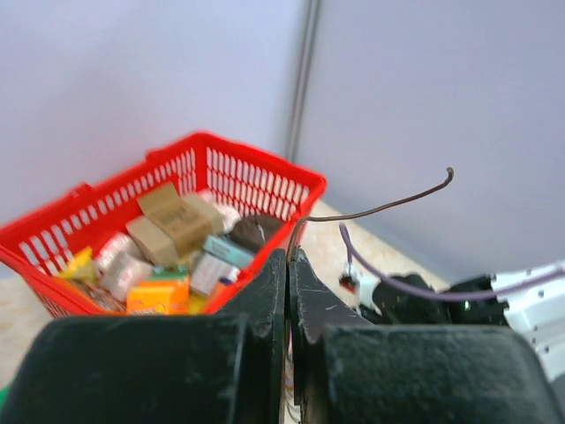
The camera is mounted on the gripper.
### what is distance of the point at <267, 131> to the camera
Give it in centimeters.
102.7 centimeters

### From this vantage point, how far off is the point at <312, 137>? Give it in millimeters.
1059 millimeters

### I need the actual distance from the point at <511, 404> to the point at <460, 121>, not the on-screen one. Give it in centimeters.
82.8 centimeters

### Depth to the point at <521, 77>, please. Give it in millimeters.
640 millimeters

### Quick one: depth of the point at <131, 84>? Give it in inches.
26.7 inches

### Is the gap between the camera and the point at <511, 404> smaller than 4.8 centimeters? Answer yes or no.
Yes

